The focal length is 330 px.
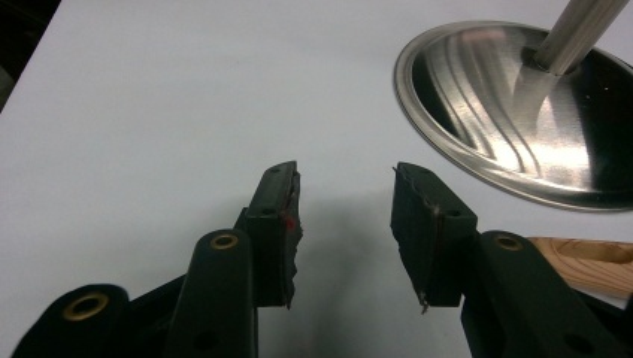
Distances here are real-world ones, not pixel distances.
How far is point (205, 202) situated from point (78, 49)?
0.140 metres

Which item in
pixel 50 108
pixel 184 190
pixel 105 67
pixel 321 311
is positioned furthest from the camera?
pixel 105 67

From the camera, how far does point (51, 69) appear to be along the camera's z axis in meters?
0.176

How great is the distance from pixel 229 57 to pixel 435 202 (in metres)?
0.158

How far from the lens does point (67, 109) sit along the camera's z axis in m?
0.159

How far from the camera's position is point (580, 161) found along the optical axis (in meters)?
0.144

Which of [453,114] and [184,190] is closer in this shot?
[184,190]

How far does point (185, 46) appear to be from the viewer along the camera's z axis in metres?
0.194

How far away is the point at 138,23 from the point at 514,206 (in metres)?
0.239

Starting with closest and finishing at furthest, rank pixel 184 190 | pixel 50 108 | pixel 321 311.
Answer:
pixel 321 311
pixel 184 190
pixel 50 108

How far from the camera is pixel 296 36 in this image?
0.671 feet

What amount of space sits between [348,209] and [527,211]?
7.4 cm

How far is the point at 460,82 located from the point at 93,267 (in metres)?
0.186

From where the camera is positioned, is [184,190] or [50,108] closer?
[184,190]

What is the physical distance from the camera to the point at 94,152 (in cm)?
14.3

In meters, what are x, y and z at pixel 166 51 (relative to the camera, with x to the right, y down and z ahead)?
(-0.089, -0.076, 0.190)

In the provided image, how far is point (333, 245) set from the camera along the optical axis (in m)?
0.121

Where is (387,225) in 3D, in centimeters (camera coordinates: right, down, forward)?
(2.8, 1.8, 12.7)

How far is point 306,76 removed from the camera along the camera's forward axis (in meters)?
0.180

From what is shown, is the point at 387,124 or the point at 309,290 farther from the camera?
the point at 387,124

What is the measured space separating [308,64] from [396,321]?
5.59 inches

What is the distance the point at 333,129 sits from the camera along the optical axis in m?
0.157

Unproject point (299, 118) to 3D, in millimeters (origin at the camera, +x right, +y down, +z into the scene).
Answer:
(-9, -30, 160)
